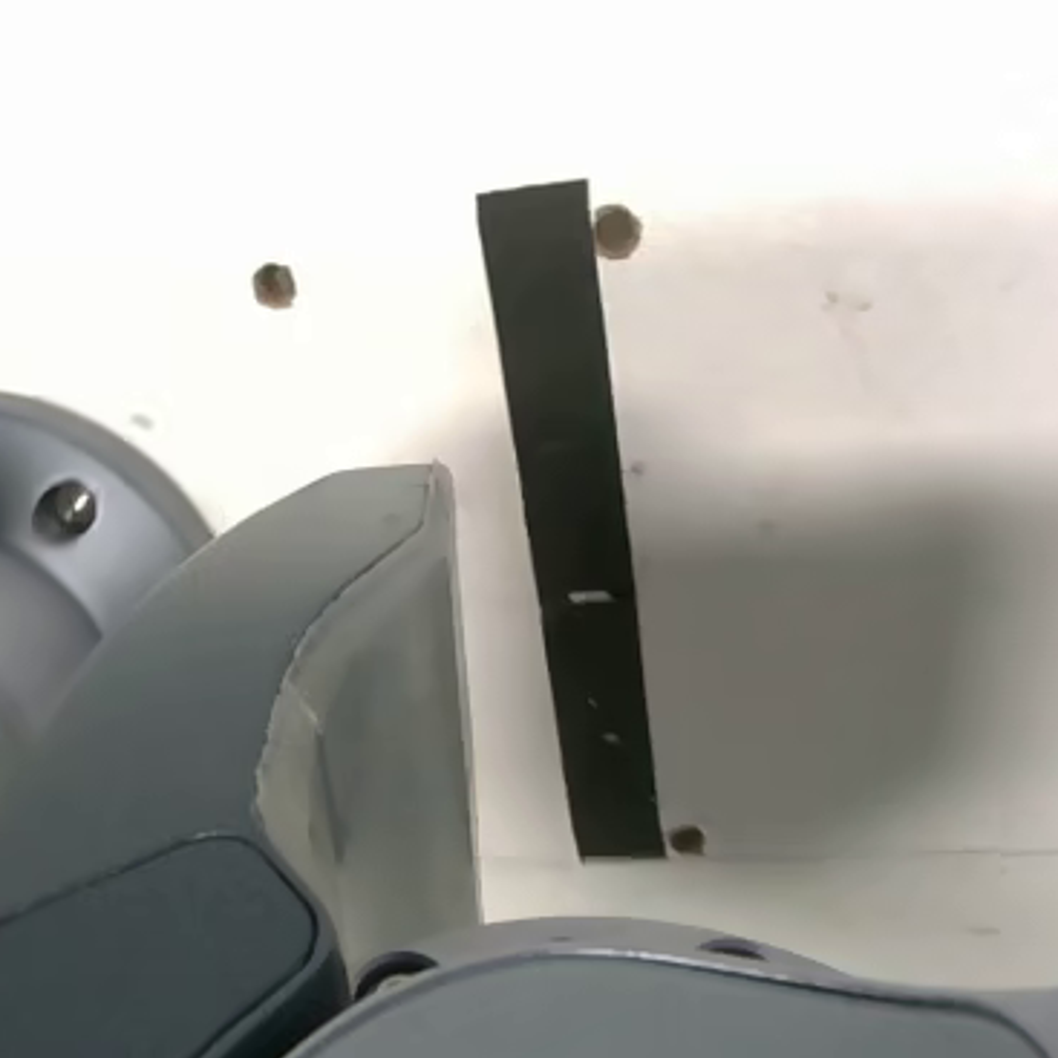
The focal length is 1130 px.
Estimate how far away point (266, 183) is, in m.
0.204
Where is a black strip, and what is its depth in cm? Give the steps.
Position in the image: (534, 232)
Endpoints: (527, 530), (625, 517)
Span in the image = sqrt((625 - 527)**2 + (530 - 517)**2) = 99 px
Actual span ~ 1.9 cm
Depth = focal length * actual span / span in the image = 1130 * 1.9 / 99 = 21.7 cm
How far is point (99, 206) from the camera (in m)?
0.211
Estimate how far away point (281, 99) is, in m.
0.197
